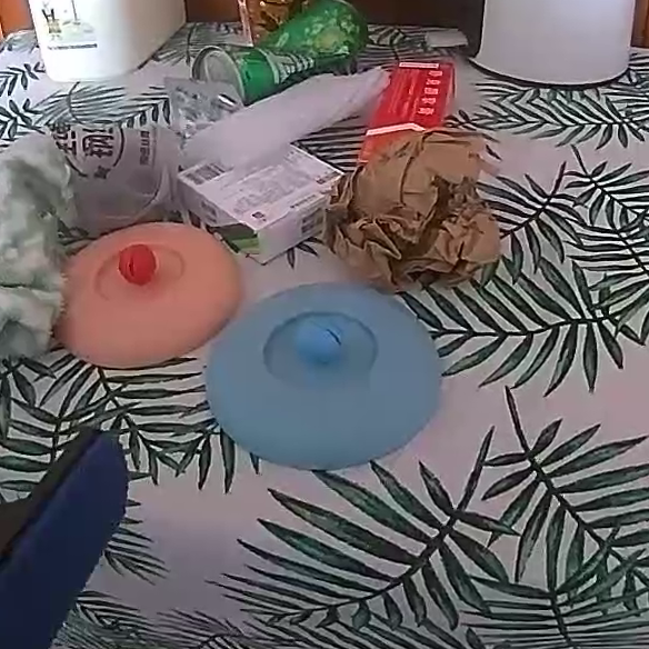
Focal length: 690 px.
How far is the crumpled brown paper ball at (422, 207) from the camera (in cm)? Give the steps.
Actual span ≈ 7.2 cm
Endpoints: (327, 219), (486, 200)
Span in pixels = √((486 - 327)² + (219 - 200)²) = 160 px
Depth = focal length · actual span / span in pixels = 690 · 7.2 / 160 = 31.1 cm
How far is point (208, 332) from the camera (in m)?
0.295
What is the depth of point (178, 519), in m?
0.226
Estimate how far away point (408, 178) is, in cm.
29.7
